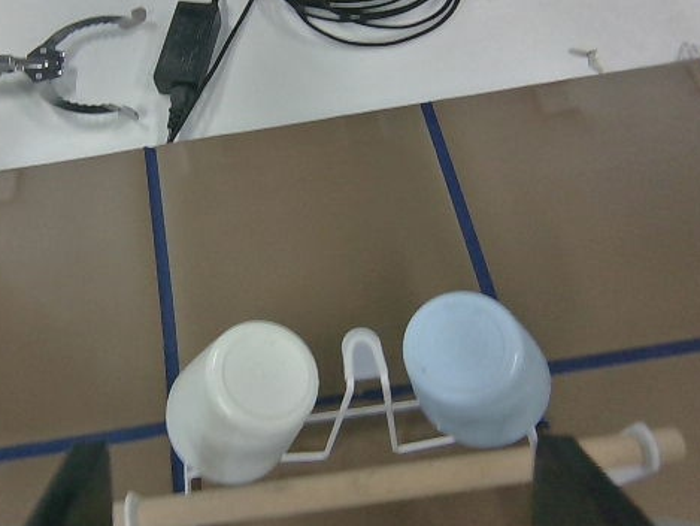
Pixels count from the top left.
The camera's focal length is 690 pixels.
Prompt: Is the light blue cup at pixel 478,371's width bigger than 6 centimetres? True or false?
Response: True.

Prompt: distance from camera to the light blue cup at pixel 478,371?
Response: About 0.374 metres.

